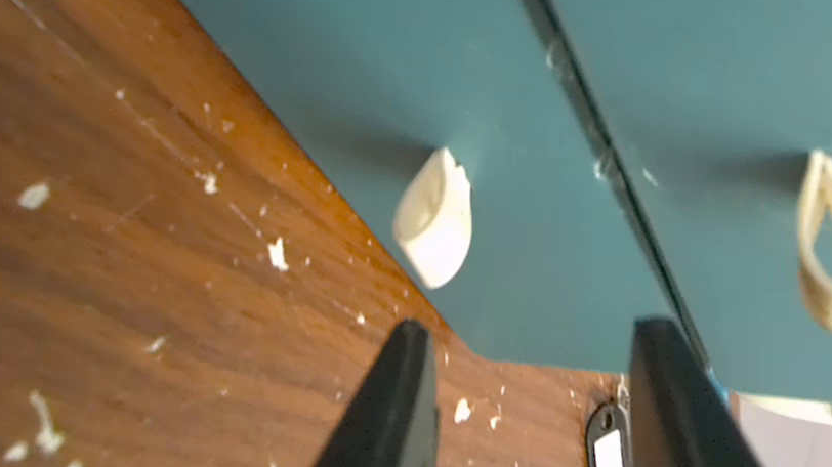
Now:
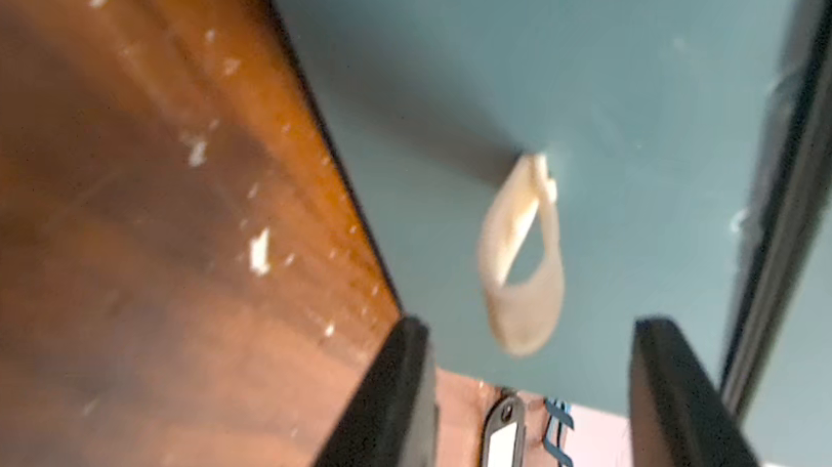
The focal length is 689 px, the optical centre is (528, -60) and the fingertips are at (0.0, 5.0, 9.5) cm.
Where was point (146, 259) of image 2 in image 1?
[182, 254]
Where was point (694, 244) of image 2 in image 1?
[575, 196]
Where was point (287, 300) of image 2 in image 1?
[311, 292]
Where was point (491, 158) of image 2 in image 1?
[414, 157]
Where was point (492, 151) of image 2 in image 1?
[413, 150]
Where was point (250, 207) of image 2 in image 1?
[262, 221]
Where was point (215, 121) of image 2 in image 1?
[221, 163]
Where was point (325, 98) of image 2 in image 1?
[303, 140]
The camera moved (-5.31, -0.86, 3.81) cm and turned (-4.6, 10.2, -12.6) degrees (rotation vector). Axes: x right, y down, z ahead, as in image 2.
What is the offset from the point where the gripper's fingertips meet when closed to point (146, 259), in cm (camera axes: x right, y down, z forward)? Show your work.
Match in image 1: (182, 254)
Lens distortion: small
With the camera's turn undone = (182, 254) rotated by (4.6, -10.2, 12.6) degrees = (-37, 120)
Shift in x = -37 - 146 = -183 px
Pixels from centre = -37 - 528 = -565 px
Depth = (focal length * move right - pixels from centre * move ahead) / shift = (689 * (-5.31) - (-565) * 3.81) / (-183) = (-3658.59 - (-2152.65)) / (-183) = -1505.94 / (-183) = 8.2 cm
Right of the camera ~ -4.6 cm
Down from the camera ~ 3.6 cm
Offset = (right, down, depth) - fingertips = (-4.6, 3.6, 8.2) - (0.0, 5.0, 9.5) = (-4.6, -1.4, -1.3) cm
Between the fingers? no
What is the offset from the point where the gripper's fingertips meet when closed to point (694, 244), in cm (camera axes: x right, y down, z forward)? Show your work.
Match in image 1: (575, 196)
Lens distortion: small
With the camera's turn undone = (575, 196) rotated by (4.6, -10.2, 12.6) degrees = (403, 128)
Shift in x = 403 - 694 = -291 px
Pixels from centre = 403 - 528 = -125 px
Depth = (focal length * move right - pixels from centre * move ahead) / shift = (689 * (-5.31) - (-125) * 3.81) / (-291) = (-3658.59 - (-476.25)) / (-291) = -3182.34 / (-291) = 10.9 cm
Right of the camera ~ 2.6 cm
Down from the camera ~ 4.5 cm
Offset = (right, down, depth) - fingertips = (2.6, 4.5, 10.9) - (0.0, 5.0, 9.5) = (2.6, -0.5, 1.4) cm
Between the fingers? maybe
